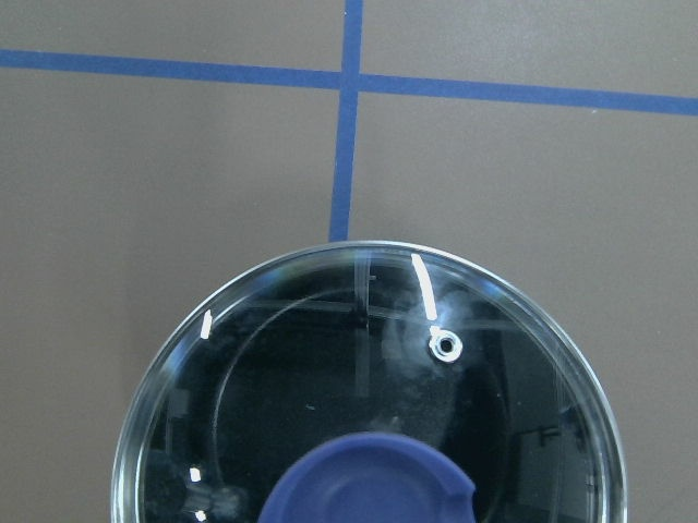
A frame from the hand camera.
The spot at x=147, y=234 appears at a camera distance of 27.2 centimeters.
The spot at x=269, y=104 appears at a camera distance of 27.8 centimeters.
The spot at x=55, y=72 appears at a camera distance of 27.9 centimeters.
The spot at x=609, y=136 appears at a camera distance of 27.8 centimeters.
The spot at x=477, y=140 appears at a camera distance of 27.7 centimeters.
